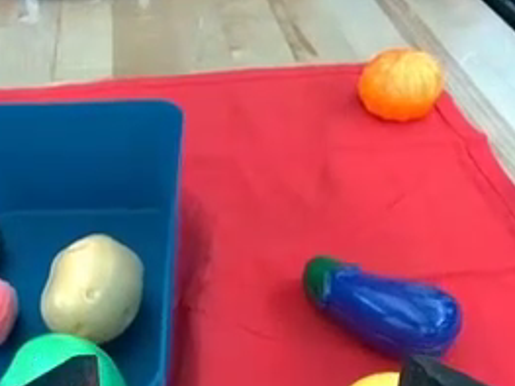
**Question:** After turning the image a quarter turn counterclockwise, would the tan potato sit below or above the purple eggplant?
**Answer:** below

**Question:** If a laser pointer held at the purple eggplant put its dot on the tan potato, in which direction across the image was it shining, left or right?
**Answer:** left

